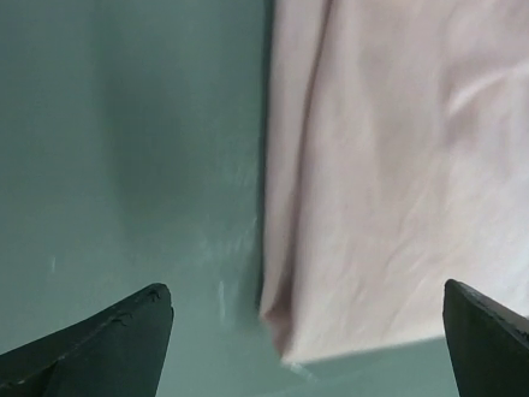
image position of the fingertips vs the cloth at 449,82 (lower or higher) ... lower
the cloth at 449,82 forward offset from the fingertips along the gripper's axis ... 11.1 cm
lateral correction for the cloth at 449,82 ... right
